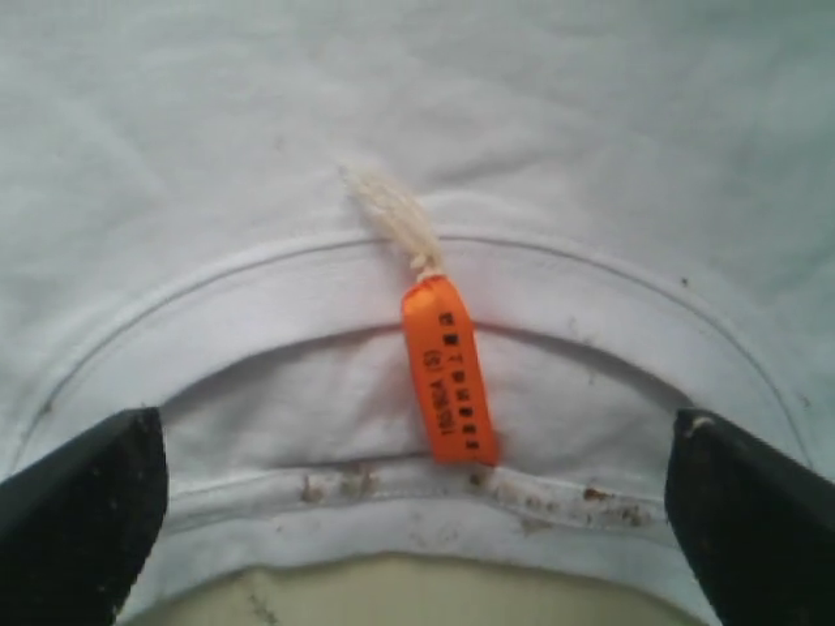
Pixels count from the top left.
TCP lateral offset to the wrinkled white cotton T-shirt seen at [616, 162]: Right by 4.1 cm
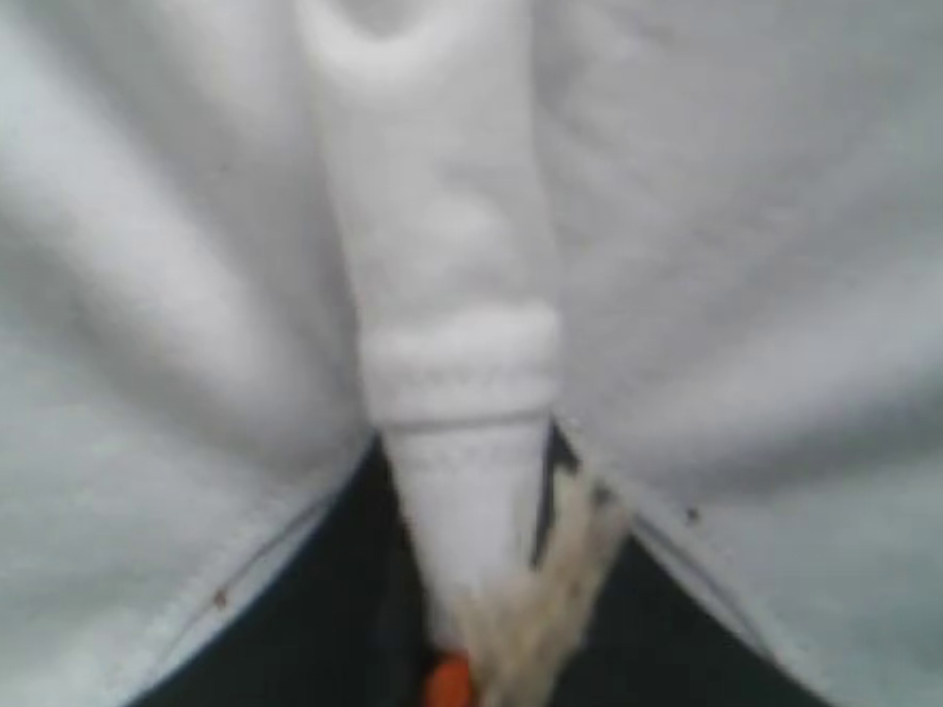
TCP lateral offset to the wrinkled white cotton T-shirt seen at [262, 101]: Left by 2.3 cm
